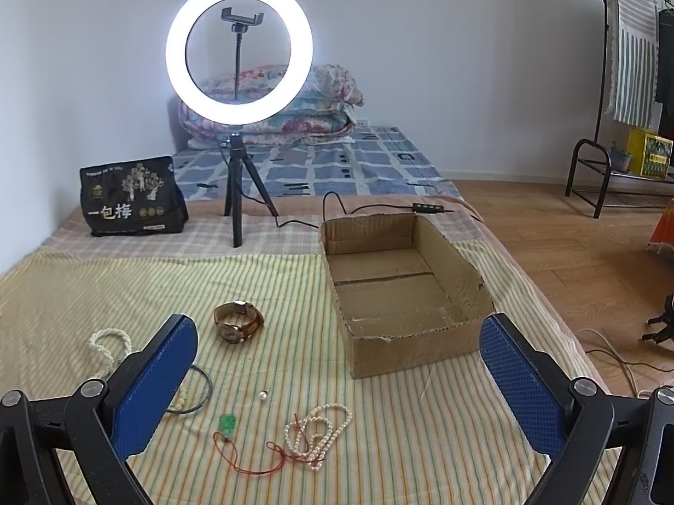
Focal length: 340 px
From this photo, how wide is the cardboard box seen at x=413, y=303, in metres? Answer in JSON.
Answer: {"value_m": 0.185}
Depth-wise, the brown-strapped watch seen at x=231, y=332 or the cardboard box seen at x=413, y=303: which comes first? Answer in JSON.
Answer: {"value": "brown-strapped watch"}
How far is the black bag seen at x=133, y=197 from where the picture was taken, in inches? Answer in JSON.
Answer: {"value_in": 23.0}
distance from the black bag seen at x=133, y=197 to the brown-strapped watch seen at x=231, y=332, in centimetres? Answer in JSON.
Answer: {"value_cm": 40.1}
